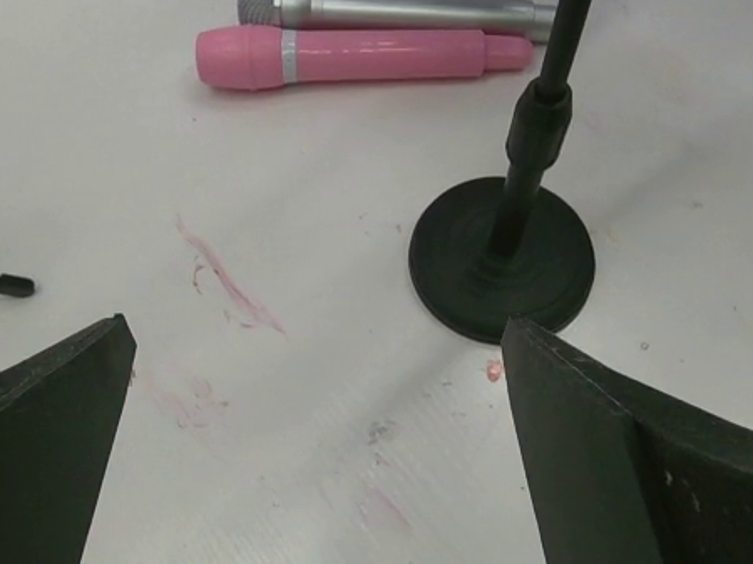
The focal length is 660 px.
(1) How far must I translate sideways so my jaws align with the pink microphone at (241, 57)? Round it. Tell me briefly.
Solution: For the pink microphone: 0.06 m to the left.
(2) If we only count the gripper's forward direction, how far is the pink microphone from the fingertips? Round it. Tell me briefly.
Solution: The pink microphone: 0.31 m.
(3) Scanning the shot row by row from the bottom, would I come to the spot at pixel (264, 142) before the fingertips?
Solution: No.
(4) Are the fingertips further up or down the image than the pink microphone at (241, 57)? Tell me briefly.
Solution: In the image, the fingertips appear further down.
